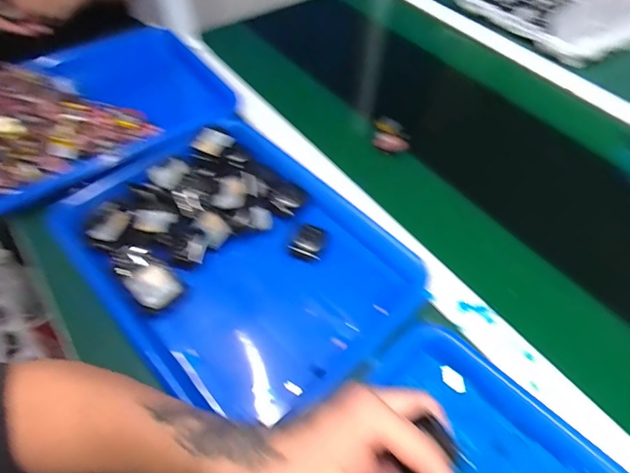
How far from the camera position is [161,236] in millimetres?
413

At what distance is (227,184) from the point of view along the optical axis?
45.7 centimetres

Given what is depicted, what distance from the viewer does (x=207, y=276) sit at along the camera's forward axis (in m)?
0.41

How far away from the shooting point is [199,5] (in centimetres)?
106.6

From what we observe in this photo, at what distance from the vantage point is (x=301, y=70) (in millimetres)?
879

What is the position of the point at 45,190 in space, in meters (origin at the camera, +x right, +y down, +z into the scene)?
(-0.296, -0.050, 0.450)

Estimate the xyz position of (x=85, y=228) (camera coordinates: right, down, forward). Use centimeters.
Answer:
(-24.6, -0.8, 43.7)

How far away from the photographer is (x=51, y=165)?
1.599 ft

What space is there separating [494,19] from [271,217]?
1.901 ft

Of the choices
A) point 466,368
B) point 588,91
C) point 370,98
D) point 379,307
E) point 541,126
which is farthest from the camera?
point 370,98

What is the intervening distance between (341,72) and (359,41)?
0.07 m

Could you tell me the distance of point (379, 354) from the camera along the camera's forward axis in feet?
1.15

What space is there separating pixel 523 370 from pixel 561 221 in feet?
2.12

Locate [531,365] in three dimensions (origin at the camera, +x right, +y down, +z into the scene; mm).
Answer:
(200, 119, 376)

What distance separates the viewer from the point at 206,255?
16.44 inches

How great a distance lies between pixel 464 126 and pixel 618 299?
1.671ft

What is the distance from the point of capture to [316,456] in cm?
22.9

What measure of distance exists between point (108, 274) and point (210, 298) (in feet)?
0.34

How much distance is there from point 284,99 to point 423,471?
2.728ft

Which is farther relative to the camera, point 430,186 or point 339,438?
point 430,186

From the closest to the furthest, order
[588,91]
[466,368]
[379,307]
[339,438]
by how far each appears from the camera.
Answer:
[339,438] → [466,368] → [379,307] → [588,91]

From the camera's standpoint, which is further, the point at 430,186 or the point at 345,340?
the point at 430,186

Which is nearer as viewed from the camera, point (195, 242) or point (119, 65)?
point (195, 242)
